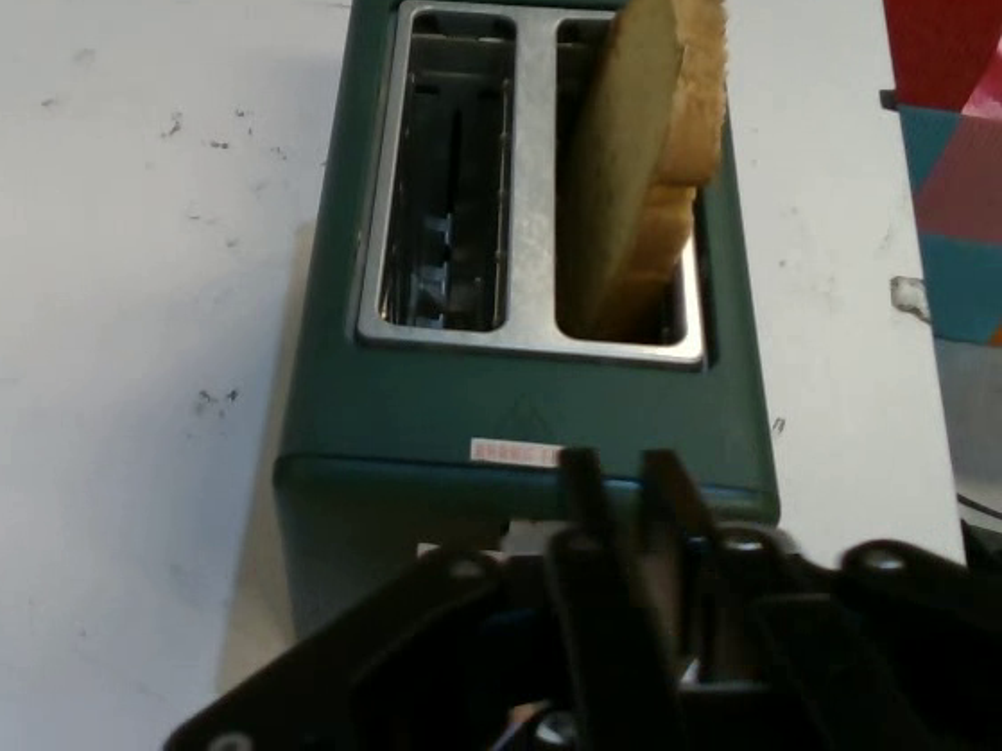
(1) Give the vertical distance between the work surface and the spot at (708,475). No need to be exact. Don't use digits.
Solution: sixteen centimetres
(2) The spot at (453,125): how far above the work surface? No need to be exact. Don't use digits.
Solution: eleven centimetres
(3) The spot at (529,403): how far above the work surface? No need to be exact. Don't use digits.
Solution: sixteen centimetres
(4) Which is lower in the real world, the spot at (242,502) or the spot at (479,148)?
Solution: the spot at (242,502)
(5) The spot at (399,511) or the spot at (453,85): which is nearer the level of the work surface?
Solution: the spot at (453,85)
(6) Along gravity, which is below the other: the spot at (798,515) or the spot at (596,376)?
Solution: the spot at (798,515)
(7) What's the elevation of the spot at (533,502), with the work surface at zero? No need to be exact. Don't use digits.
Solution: sixteen centimetres
